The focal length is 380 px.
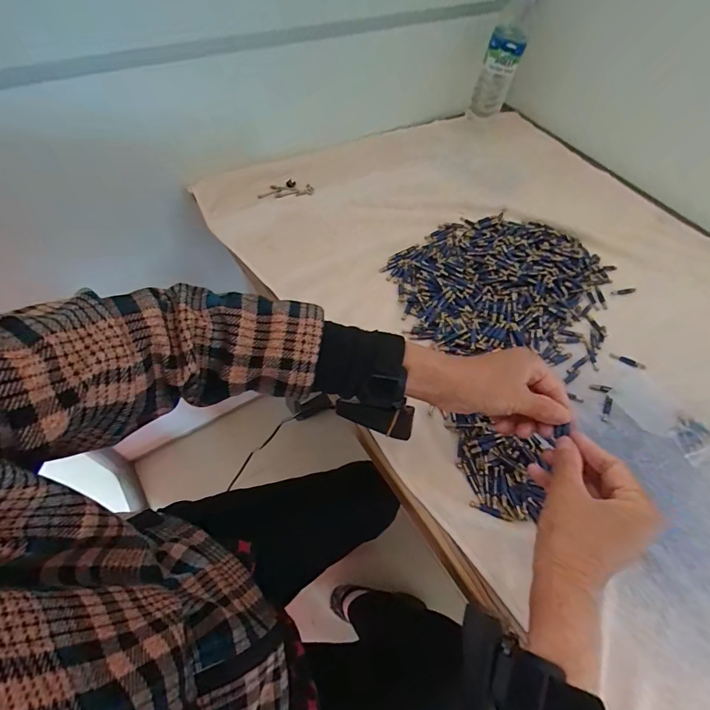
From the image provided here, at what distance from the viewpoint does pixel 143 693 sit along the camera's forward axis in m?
0.193

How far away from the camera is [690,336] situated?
50.3 centimetres

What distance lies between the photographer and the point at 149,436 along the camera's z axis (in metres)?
1.103

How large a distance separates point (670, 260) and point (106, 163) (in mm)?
867

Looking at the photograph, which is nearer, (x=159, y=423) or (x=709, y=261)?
(x=709, y=261)

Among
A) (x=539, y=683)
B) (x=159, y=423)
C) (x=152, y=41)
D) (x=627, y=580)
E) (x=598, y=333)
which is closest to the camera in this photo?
(x=539, y=683)

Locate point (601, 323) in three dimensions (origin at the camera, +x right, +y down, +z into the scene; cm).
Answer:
(32.2, -4.1, 50.2)

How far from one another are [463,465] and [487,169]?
53.5cm

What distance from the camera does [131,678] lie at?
7.66 inches

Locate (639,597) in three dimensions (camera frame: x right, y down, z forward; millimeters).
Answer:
(247, 211, 335)

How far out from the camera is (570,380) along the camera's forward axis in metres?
0.454

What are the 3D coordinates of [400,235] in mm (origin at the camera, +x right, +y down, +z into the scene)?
(66, -172, 555)

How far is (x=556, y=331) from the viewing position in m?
0.486

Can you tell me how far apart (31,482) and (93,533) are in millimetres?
59

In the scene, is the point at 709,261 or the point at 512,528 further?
the point at 709,261

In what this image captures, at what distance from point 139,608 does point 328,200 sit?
52.8 centimetres

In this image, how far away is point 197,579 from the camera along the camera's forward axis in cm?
36.5

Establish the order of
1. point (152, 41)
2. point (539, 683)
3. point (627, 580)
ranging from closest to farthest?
point (539, 683), point (627, 580), point (152, 41)

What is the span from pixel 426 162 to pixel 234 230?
359 millimetres

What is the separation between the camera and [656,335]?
50.4 cm

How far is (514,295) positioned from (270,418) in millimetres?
880

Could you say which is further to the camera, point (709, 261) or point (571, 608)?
point (709, 261)

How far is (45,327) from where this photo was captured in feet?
0.725
